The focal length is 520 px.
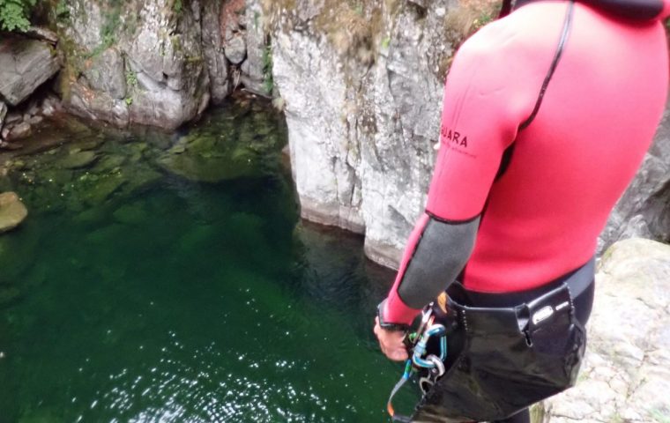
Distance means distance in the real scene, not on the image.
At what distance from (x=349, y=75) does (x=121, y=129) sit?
641cm

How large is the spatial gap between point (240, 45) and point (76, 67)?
11.6 ft

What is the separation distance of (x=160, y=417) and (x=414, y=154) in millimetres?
3984

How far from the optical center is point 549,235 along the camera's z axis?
1.45 metres

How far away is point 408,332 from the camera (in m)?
1.83

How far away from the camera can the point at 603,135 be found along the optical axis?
1.23 metres

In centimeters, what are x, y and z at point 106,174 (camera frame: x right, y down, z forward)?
(-423, -69, 965)

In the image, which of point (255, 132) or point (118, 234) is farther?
point (255, 132)

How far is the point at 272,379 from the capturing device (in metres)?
5.75

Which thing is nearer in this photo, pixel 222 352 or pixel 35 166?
pixel 222 352

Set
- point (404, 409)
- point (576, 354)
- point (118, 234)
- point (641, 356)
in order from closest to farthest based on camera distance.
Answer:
point (576, 354) < point (641, 356) < point (404, 409) < point (118, 234)

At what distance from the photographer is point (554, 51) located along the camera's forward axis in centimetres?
115

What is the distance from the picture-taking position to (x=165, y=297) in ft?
23.0

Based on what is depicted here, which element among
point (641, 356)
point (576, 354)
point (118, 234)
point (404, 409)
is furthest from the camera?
point (118, 234)

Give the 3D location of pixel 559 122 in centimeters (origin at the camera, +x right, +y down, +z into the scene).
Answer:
(50, -20, 117)

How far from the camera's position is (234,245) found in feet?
26.0

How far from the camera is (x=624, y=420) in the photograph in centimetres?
247

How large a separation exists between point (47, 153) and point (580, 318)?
35.1 feet

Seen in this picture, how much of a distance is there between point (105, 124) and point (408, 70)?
26.1 feet

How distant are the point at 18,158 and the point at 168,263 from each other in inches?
185

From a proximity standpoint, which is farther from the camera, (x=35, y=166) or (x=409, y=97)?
(x=35, y=166)

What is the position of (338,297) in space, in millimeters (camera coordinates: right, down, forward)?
(42, 1159, 7035)

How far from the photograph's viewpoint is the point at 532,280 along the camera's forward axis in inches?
61.1
